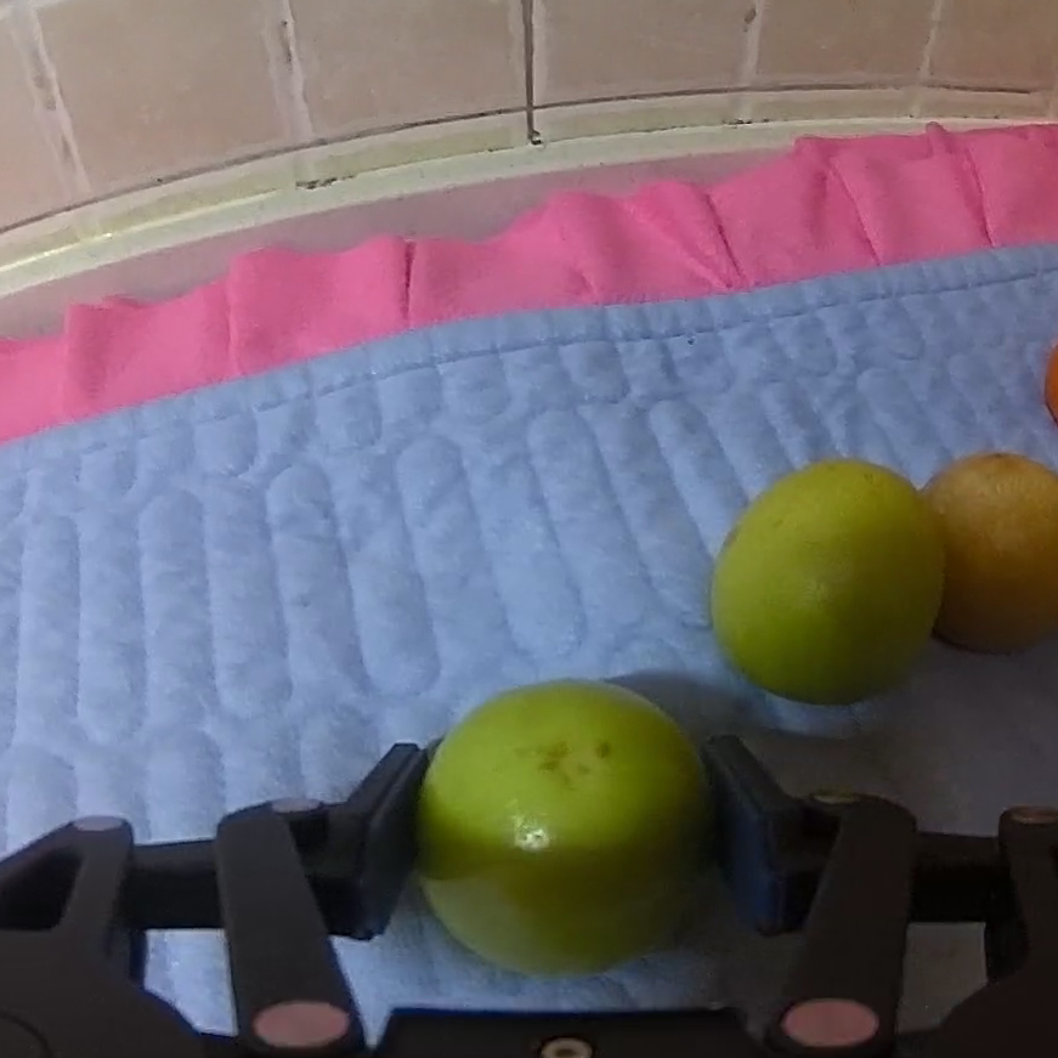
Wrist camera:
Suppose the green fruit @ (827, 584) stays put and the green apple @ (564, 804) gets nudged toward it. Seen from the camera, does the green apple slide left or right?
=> right
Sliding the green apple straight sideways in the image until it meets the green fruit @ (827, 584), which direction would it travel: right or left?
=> right
